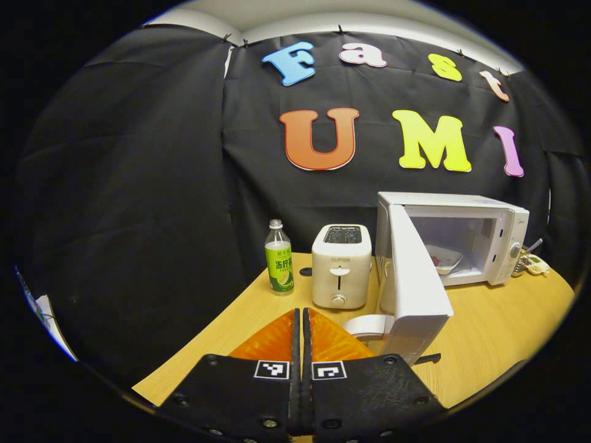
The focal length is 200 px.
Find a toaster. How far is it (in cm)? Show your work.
Position in the image: (341, 266)
Edges: (311, 267), (370, 267)
Apparent span = 370 − 311 = 59 px
Physical span ≈ 11.1 cm
Distance = focal length × physical span / apparent span = 200 × 11.1 / 59 = 37.6 cm
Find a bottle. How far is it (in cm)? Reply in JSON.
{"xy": [279, 258], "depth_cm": 40.1}
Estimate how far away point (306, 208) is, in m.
0.712
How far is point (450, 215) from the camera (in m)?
0.325
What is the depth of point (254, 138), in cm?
66.8
